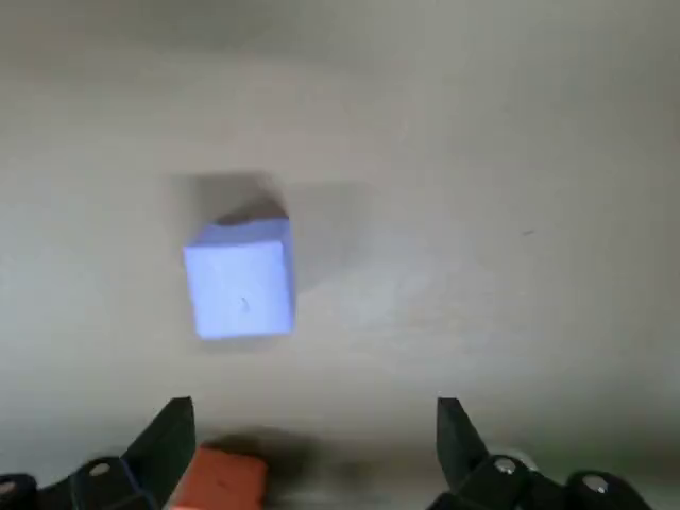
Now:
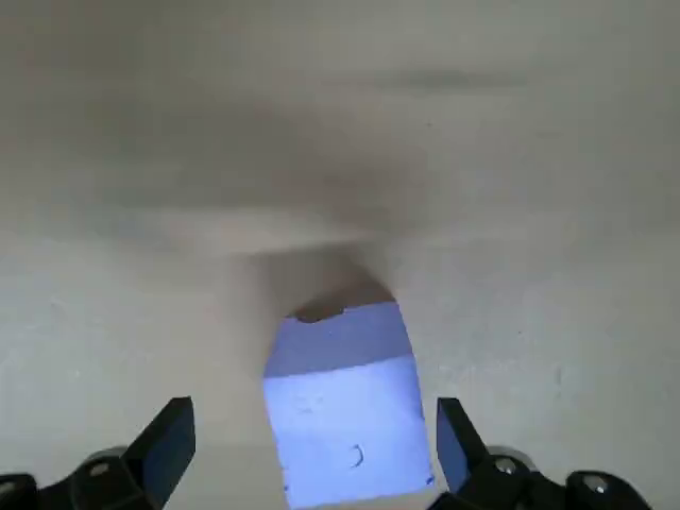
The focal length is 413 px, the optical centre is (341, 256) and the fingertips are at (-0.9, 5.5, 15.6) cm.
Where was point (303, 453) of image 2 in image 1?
[210, 295]
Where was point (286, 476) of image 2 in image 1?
[196, 309]
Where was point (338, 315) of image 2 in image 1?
[246, 224]
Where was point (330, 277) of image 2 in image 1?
[243, 197]
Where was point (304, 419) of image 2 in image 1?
[211, 273]
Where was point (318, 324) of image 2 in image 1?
[231, 228]
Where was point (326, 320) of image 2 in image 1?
[237, 226]
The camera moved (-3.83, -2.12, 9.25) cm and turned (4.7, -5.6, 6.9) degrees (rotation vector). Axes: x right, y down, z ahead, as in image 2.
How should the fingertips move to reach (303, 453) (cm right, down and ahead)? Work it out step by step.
Same point in image 1: (210, 295)
Lens distortion: small
Corrected for the turn = (210, 295) rotated by (-4.7, 5.6, -6.9) degrees = (259, 341)
Disparity in y = 341 - 453 = -112 px
Pixels from centre = 341 - 256 = 85 px
Depth = (focal length * move down - pixels from centre * move ahead) / disparity = (413 * (-2.12) - 85 * 9.25) / (-112) = (-875.56 - 786.25) / (-112) = -1661.81 / (-112) = 14.8 cm
Right of the camera = (x - centre x) * depth / focal length = (303 - 341) * 14.8 / 413 = -1.4 cm
Down from the camera = (y - centre y) * depth / focal length = (453 - 256) * 14.8 / 413 = 7.1 cm
Offset = (right, down, depth) - fingertips = (-1.4, 7.1, 14.8) - (-0.9, 5.5, 15.6) = (-0.5, 1.6, -0.8) cm
Between the fingers? maybe
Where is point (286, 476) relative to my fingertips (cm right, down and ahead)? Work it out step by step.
Same point in image 1: (196, 309)
Lens distortion: small
Corrected for the turn = (196, 309) rotated by (-4.7, 5.6, -6.9) degrees = (247, 356)
Disparity in y = 356 - 476 = -120 px
Pixels from centre = 356 - 256 = 100 px
Depth = (focal length * move down - pixels from centre * move ahead) / disparity = (413 * (-2.12) - 100 * 9.25) / (-120) = (-875.56 - 925) / (-120) = -1800.56 / (-120) = 15.0 cm
Right of the camera = (x - centre x) * depth / focal length = (286 - 341) * 15.0 / 413 = -2.0 cm
Down from the camera = (y - centre y) * depth / focal length = (476 - 256) * 15.0 / 413 = 8.0 cm
Offset = (right, down, depth) - fingertips = (-2.0, 8.0, 15.0) - (-0.9, 5.5, 15.6) = (-1.1, 2.5, -0.6) cm
Between the fingers? no
